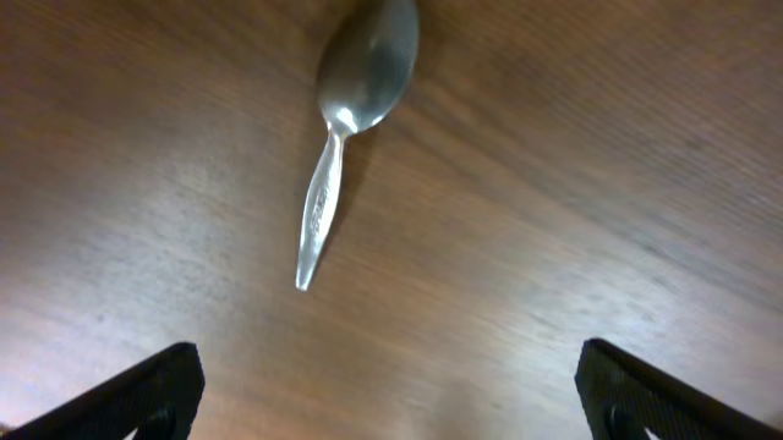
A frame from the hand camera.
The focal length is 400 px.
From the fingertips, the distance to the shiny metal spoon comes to 0.086 metres.
